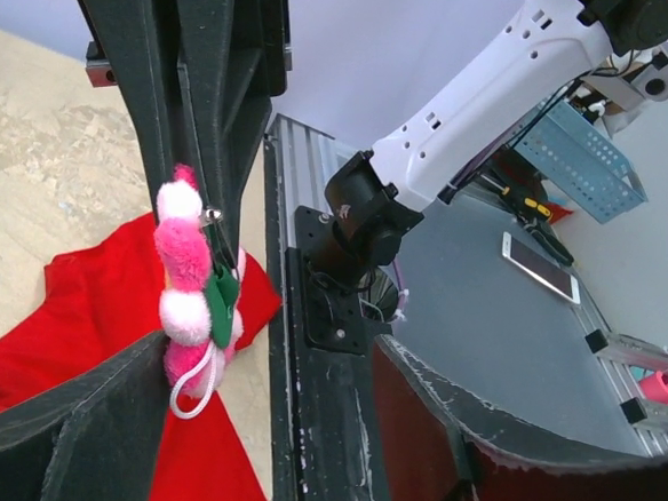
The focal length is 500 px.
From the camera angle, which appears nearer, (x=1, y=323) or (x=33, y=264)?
(x=1, y=323)

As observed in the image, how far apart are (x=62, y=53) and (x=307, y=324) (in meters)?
0.480

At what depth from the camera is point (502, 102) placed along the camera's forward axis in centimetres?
40.7

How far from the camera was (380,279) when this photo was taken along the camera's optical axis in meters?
0.604

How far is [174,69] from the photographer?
0.474ft

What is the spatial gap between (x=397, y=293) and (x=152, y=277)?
0.294 meters

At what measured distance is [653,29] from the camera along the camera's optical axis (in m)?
0.365

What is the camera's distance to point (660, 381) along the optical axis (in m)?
0.804

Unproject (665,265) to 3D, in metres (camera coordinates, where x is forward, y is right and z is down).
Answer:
(2.487, 1.591, 0.077)

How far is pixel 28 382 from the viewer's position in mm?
314

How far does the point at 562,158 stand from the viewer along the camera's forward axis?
0.978m

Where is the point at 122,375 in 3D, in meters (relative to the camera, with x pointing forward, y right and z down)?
(0.101, -0.045, 0.027)

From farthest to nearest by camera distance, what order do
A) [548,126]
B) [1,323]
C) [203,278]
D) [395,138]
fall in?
[548,126] → [395,138] → [1,323] → [203,278]

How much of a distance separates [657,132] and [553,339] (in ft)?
8.374

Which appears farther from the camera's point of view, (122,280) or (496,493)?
(122,280)

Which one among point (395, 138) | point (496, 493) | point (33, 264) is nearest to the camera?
point (496, 493)

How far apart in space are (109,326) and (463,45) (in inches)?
22.86

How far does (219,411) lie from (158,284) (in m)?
0.129

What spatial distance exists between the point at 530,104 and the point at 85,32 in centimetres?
53.6

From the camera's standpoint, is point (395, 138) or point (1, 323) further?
point (395, 138)

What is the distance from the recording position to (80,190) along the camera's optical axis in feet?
1.522

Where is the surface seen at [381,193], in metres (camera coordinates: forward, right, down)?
(0.457, 0.042, -0.051)

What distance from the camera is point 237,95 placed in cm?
16.2
